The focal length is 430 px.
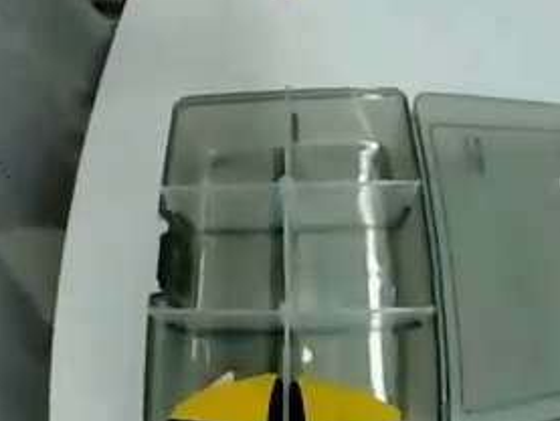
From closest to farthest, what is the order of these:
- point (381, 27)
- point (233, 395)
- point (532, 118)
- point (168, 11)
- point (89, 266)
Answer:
point (233, 395)
point (532, 118)
point (89, 266)
point (381, 27)
point (168, 11)

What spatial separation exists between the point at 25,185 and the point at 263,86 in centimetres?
16.7

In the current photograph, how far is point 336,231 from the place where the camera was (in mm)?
218

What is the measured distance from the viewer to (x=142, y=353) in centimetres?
20.5

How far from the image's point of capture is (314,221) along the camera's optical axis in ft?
0.711

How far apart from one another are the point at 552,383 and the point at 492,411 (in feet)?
0.119

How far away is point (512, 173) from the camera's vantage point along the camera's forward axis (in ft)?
0.644

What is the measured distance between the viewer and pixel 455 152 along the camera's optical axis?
201 mm

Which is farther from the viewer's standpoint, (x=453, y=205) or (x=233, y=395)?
(x=453, y=205)

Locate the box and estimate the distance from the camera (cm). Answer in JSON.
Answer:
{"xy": [286, 260], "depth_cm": 21.0}

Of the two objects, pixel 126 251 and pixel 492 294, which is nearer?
pixel 492 294

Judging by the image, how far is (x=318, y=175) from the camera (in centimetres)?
23.1

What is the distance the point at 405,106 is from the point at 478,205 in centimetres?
6.0

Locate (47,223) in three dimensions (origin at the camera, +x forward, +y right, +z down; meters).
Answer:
(0.251, -0.152, 0.010)

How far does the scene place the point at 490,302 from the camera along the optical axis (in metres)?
0.175

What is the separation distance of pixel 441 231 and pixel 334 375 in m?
0.083

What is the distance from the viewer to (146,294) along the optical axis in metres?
0.216

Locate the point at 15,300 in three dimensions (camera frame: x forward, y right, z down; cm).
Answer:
(22.1, -16.0, 5.6)
